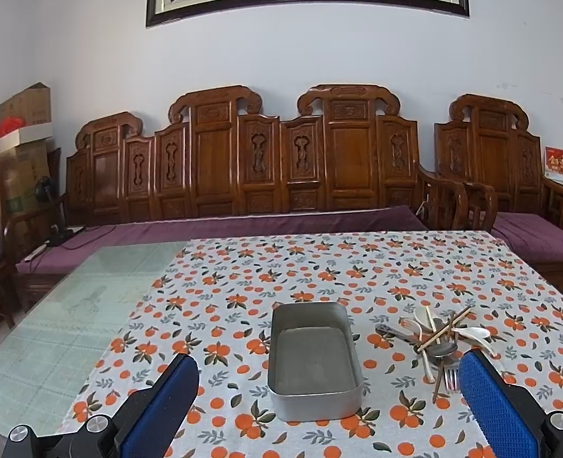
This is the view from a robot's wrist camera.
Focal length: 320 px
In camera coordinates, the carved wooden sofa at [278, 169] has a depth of 163.5 centimeters.
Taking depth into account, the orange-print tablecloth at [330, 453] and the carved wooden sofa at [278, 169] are 144.0 centimeters apart.
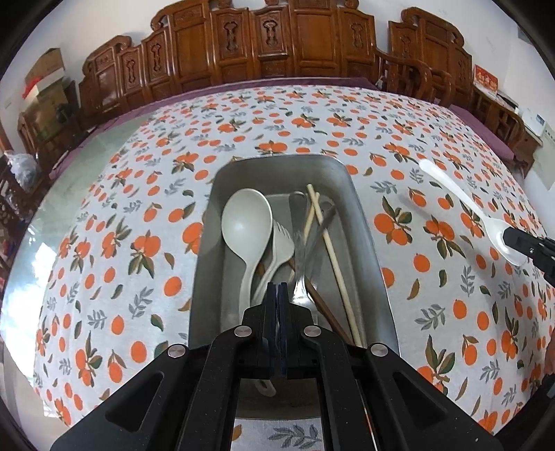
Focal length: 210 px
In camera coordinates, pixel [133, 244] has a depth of 21.8 centimeters.
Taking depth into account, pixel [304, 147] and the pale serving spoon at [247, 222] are 17.7 centimeters apart.
